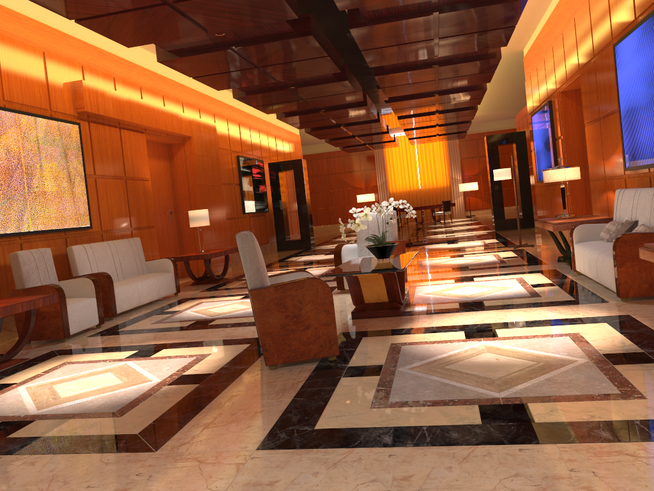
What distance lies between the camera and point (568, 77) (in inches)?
351

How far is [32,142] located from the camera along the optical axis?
6775 millimetres

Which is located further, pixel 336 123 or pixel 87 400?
pixel 336 123

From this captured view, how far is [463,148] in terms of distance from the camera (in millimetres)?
25983

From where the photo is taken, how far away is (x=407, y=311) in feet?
18.0

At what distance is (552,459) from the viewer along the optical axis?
222 cm

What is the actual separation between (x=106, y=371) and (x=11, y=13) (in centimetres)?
481

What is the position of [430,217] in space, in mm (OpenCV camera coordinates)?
(4799, -269, 26331)

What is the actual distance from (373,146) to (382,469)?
20.5 meters

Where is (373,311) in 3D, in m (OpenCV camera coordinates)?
(0.44, 0.83, 5.33)

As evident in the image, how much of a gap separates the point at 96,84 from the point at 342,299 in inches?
185

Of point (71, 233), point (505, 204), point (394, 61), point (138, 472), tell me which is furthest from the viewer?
point (505, 204)

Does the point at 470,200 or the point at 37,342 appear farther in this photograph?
the point at 470,200

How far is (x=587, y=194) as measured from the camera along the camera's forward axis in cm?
974

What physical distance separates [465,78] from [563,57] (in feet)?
7.33

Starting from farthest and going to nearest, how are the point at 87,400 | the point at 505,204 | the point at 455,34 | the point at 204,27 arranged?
the point at 505,204, the point at 455,34, the point at 204,27, the point at 87,400

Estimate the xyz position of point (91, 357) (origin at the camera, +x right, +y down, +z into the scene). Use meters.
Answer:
(-2.04, 1.17, 4.90)

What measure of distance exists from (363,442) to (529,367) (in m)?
1.32

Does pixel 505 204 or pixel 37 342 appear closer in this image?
pixel 37 342

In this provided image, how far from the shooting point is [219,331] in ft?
17.9

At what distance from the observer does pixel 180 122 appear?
10.6 m

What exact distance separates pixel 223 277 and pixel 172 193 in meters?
2.10

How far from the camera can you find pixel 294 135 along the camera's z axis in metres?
20.1
